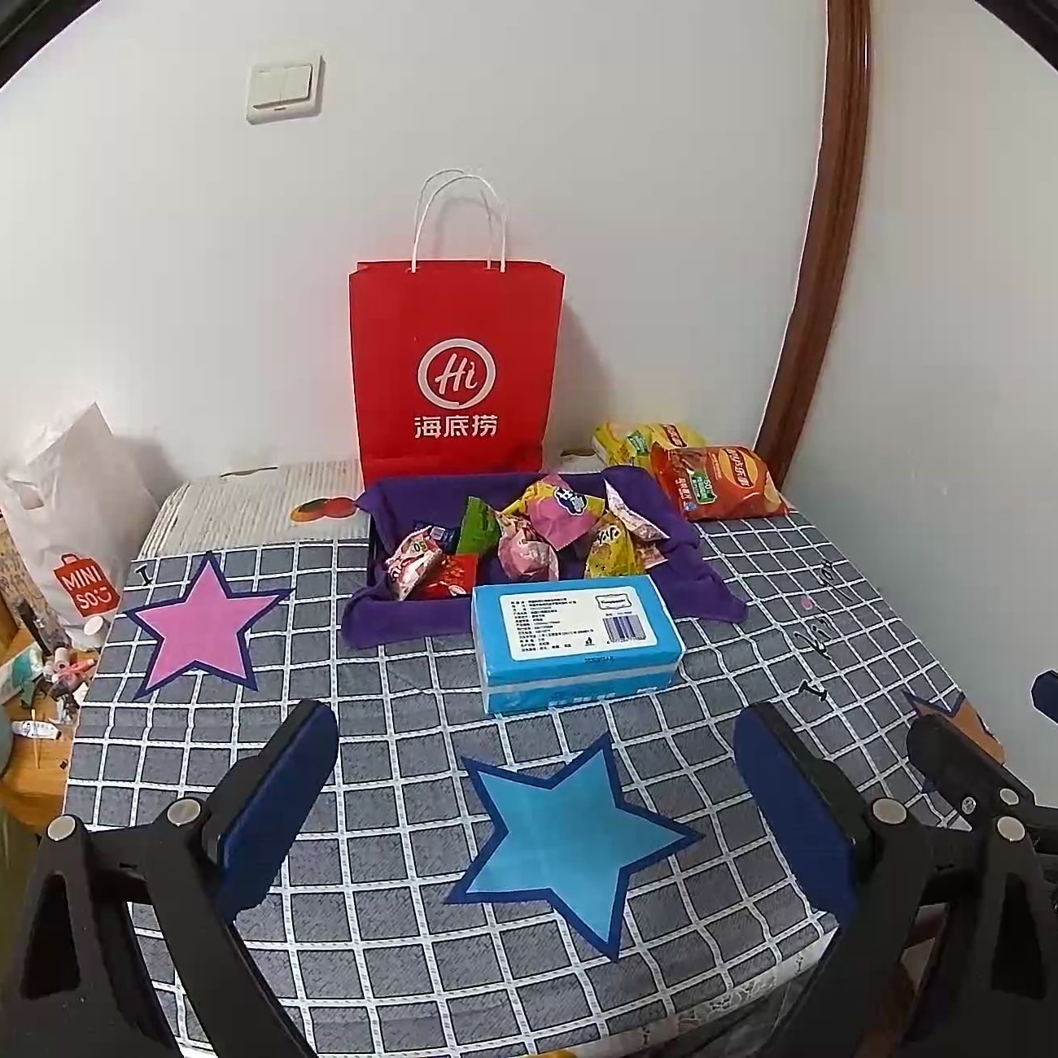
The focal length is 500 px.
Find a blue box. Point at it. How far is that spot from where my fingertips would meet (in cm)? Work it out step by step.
Where the fingertips would meet: pixel (533, 696), depth ≈ 13.1 cm
Blue box: pixel (555, 640), depth ≈ 36.7 cm
Ahead = object depth - fingertip depth = 36.7 - 13.1 = 23.6 cm
Right of the fingertips ≈ 1.6 cm
Down from the fingertips ≈ 2.1 cm
Straight-line distance = √(ahead² + right² + down²) = √(23.6² + 1.6² + 2.1²) = 23.7 cm
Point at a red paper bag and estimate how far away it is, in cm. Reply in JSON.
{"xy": [452, 343], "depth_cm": 48.5}
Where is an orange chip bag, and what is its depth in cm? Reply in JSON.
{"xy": [709, 483], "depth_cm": 60.3}
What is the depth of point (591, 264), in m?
0.573
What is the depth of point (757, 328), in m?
0.697
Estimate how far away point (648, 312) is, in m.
0.640
